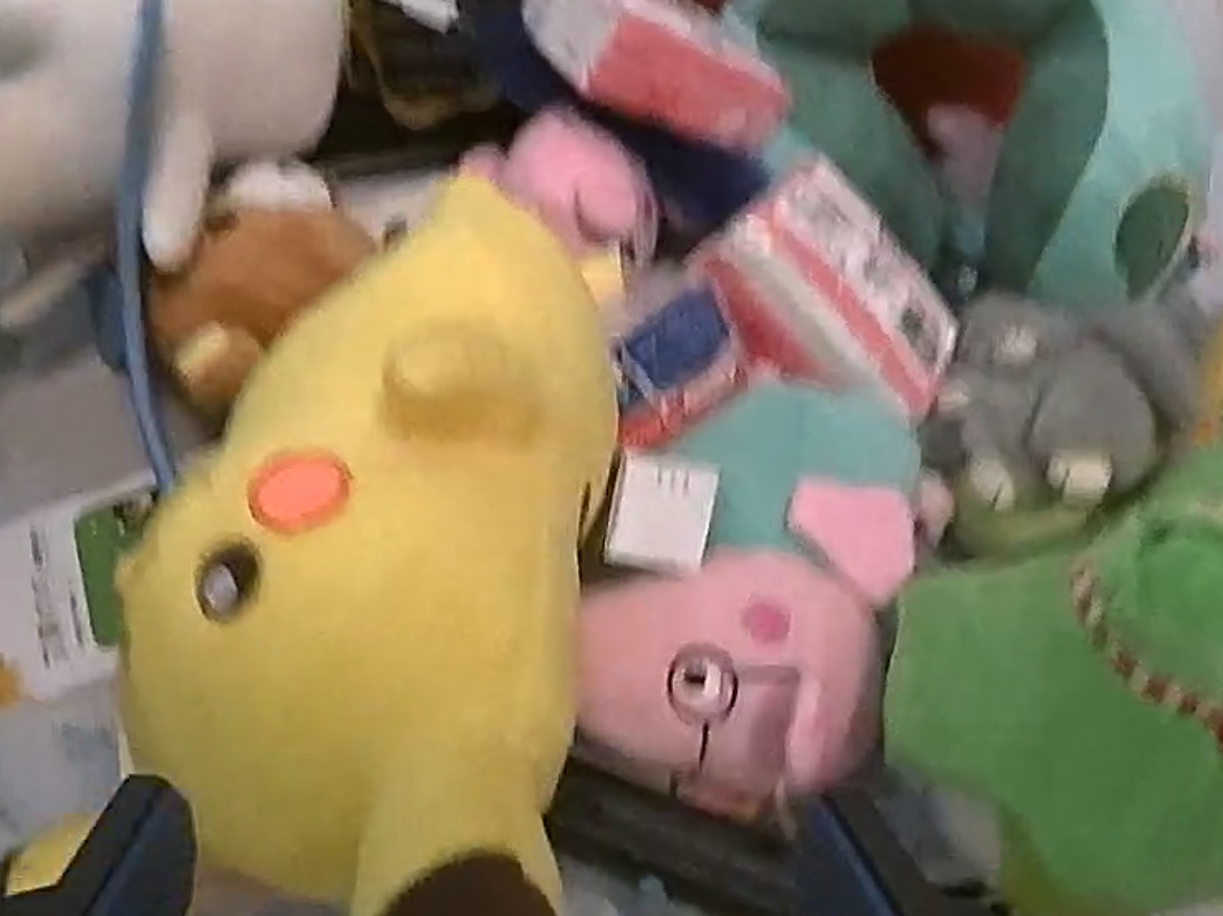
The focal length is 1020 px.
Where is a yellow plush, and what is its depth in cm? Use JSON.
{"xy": [377, 550], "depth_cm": 23.4}
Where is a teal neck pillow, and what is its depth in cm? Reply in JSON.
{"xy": [1034, 72], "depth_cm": 39.9}
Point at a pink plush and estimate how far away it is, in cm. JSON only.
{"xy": [726, 674], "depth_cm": 32.0}
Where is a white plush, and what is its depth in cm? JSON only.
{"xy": [91, 65], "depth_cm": 35.0}
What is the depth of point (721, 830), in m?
0.317
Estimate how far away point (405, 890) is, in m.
0.165
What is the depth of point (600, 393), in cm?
31.2
